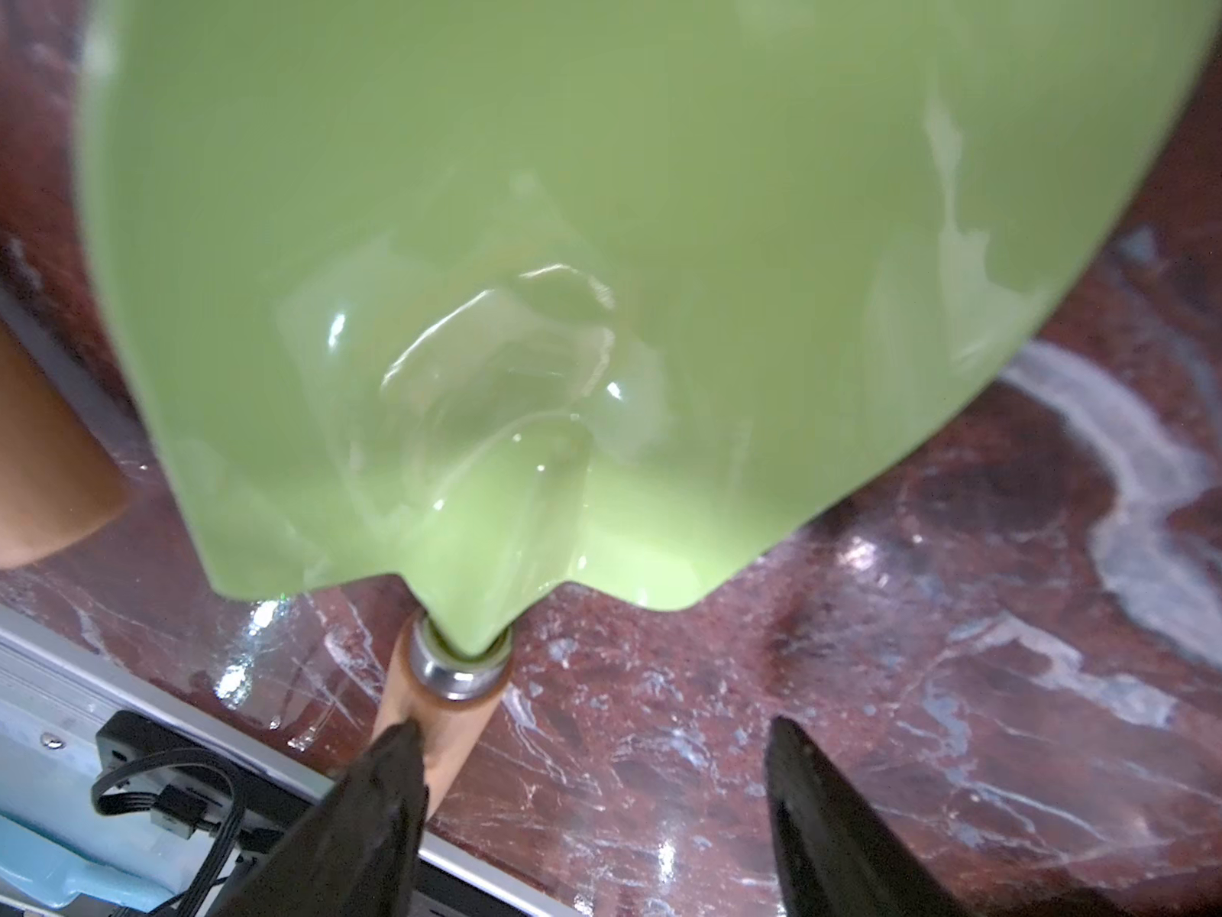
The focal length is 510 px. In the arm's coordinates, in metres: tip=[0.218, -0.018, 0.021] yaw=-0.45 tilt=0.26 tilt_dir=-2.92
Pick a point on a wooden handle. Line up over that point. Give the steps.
Wooden handle: at (446, 714)
Spot straight below the gripper: (609, 663)
Gap right in the picture ~ -0.027 m
Gap up in the picture ~ 0.005 m, after correcting for the viewing angle (in raw pixels, the point is below the landing spot)
Picture right, in the arm's axes = (cos(yaw), sin(yaw)) = (cos(-0.45), sin(-0.45)) = (0.900, -0.435)
Picture up, in the arm's axes = (-sin(yaw), cos(yaw)) = (0.435, 0.900)
Move = gap right * picture right + gap up * picture up = -0.027 * (0.900, -0.435) + 0.005 * (0.435, 0.900) = (-0.022, 0.016) m
Goal = tip + move = (0.218, -0.018) + (-0.022, 0.016) = (0.196, -0.002) m
Length of the move = sqrt((-0.022)**2 + 0.016**2) = 0.027 m
Lined up before the move (within 0.02 m)? 0.027 >= 0.02, so no
